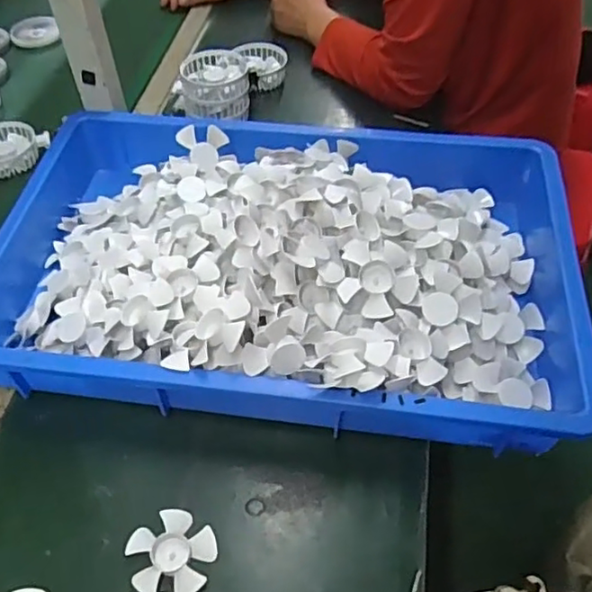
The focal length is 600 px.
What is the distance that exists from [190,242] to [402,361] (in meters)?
0.24

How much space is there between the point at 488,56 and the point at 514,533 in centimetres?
82.3

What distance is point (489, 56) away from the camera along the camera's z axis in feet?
2.74

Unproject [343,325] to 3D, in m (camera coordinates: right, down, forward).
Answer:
(0.042, 0.028, 0.552)

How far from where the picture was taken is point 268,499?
0.50m

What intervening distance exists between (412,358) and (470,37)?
490 millimetres

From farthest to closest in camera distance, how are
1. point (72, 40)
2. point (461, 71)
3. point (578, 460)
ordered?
point (578, 460) > point (461, 71) > point (72, 40)

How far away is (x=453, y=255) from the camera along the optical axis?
60.7 cm

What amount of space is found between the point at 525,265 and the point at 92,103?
52.9cm

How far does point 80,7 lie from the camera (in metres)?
0.65

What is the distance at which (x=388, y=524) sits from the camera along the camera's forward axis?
49.0 cm

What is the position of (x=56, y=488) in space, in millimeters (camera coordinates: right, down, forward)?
(-214, 172, 503)

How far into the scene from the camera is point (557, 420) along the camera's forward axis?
18.47 inches

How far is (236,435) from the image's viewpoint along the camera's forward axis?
21.36 inches

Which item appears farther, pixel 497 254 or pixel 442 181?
pixel 442 181

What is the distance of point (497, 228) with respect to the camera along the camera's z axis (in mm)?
708

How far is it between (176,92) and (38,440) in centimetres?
51.4

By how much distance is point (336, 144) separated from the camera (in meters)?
0.71

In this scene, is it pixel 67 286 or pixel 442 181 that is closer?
pixel 67 286

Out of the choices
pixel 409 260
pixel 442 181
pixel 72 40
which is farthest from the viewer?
pixel 442 181

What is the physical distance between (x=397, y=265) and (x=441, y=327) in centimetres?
7.0

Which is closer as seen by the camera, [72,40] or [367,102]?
[72,40]

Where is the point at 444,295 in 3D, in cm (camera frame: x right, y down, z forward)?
(13.3, 0.2, 55.4)
